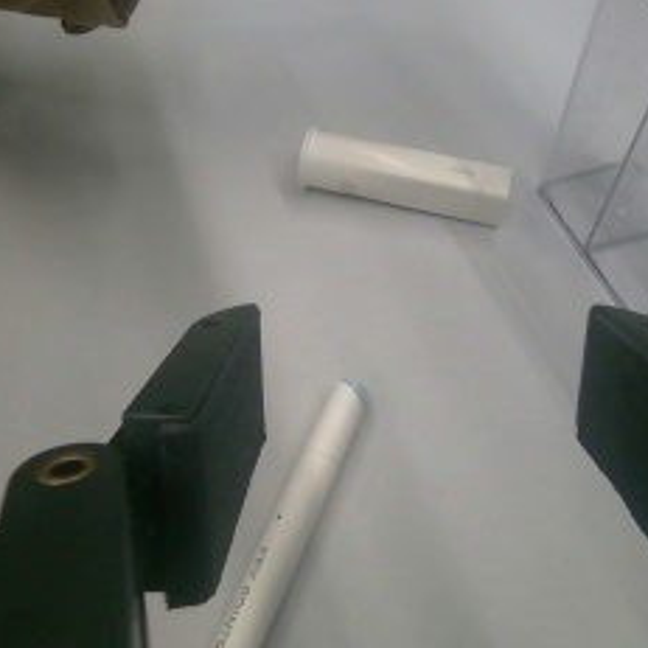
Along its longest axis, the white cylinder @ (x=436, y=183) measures 8.7 cm.
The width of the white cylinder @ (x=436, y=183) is 2.5 cm.
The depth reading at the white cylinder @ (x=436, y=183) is 25.3 cm.
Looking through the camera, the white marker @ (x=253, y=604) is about 16.9 cm away.
